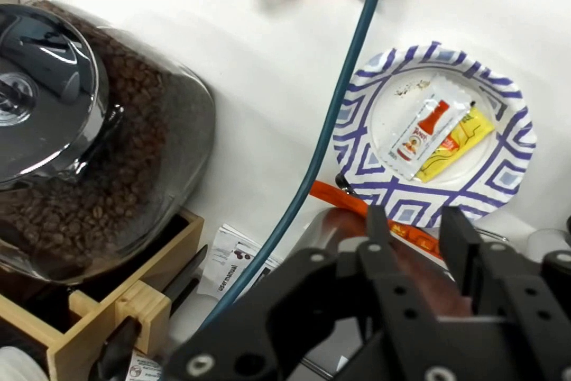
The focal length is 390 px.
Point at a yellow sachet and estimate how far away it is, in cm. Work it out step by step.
Pixel: (466, 137)
Edge pixels: (429, 181), (484, 116)
Size in pixels = √((484 − 429)² + (181 − 116)²) = 85 px
Actual size ≈ 7.2 cm
Depth = focal length × actual size ÷ size in pixels = 390 × 7.2 ÷ 85 = 33.0 cm
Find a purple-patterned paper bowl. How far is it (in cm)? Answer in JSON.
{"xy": [510, 177], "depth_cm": 28.3}
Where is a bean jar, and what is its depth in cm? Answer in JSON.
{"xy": [137, 174], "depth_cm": 29.7}
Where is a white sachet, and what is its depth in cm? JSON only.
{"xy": [425, 127], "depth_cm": 31.7}
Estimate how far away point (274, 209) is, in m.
0.429
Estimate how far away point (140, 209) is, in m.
0.315
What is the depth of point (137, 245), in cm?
34.9
